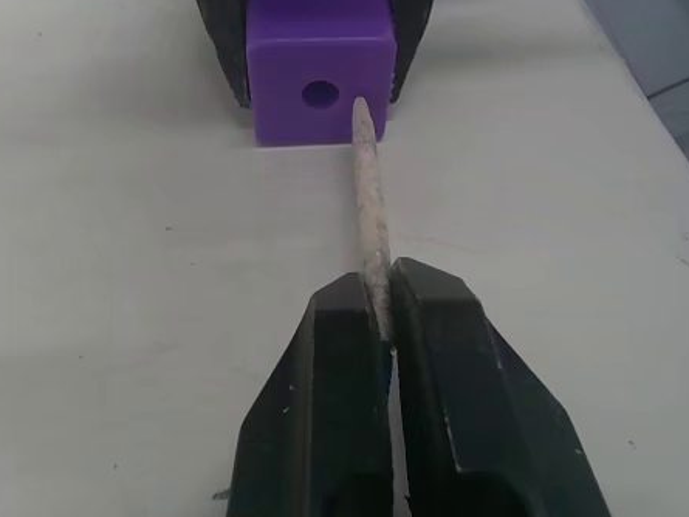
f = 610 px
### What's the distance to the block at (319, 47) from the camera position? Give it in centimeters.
11.3 cm

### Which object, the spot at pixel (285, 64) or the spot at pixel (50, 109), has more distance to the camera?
The spot at pixel (50, 109)

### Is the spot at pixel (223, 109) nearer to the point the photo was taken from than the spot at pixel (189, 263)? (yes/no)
No

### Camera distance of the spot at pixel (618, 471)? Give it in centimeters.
9.8 cm

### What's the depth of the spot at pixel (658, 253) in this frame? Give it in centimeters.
12.1 cm

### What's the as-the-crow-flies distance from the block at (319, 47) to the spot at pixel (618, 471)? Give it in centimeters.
8.9 cm

